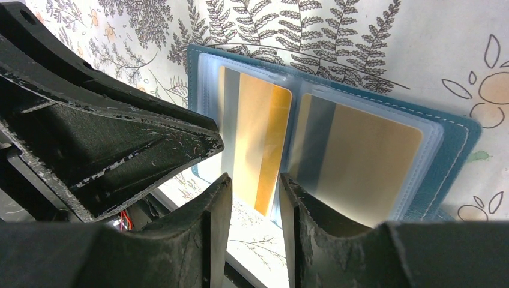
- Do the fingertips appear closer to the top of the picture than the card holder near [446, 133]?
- No.
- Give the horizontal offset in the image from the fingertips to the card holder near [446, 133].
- Right by 0.074 m.
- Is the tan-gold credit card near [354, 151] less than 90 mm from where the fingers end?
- Yes.
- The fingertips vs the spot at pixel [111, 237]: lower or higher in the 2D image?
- Higher.
